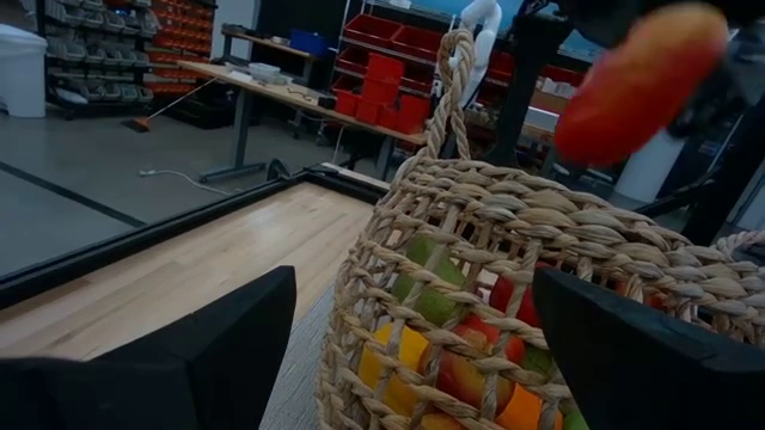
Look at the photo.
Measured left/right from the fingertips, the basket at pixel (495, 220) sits 43 mm right.
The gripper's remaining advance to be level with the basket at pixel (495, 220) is 80 mm.
